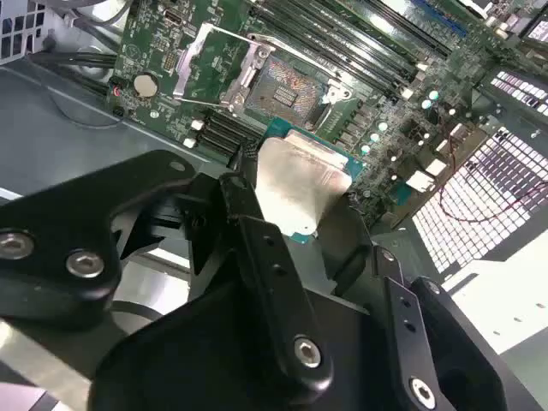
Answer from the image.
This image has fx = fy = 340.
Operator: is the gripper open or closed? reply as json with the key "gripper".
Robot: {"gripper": "closed"}
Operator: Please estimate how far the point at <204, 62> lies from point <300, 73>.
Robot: 8.3 cm.
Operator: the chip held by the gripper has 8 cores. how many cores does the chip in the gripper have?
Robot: 8 cores
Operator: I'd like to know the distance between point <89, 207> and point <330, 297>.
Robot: 6.2 cm.
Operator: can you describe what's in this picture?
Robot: a black robotic gripper is holding a silver, metal-topped chip with green edges in front of a green motherboard inside a computer case.
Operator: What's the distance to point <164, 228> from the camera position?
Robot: 10.1 cm.
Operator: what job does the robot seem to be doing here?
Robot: installing or removing a cpu
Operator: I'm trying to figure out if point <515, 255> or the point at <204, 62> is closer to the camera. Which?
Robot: Point <515, 255>.
